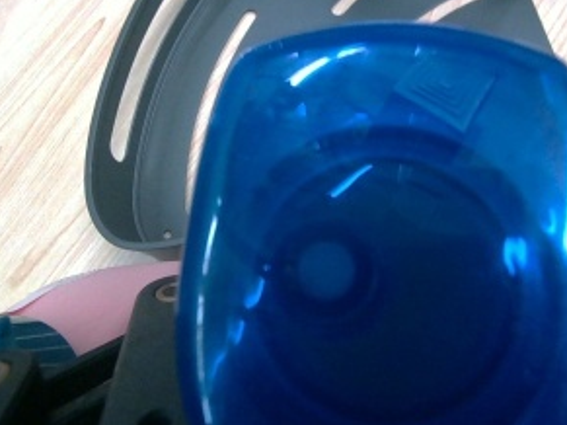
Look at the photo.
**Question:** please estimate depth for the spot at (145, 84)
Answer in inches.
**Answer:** Roughly 8.9 in.

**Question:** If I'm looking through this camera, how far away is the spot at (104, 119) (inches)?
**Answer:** Roughly 7.6 in.

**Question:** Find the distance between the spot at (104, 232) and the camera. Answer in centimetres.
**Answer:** Roughly 17.4 cm.

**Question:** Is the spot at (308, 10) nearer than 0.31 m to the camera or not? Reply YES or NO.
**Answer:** YES.

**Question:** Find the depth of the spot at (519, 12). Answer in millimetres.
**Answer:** Roughly 207 mm.

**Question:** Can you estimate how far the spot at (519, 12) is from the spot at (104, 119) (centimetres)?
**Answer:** Roughly 21.2 cm.

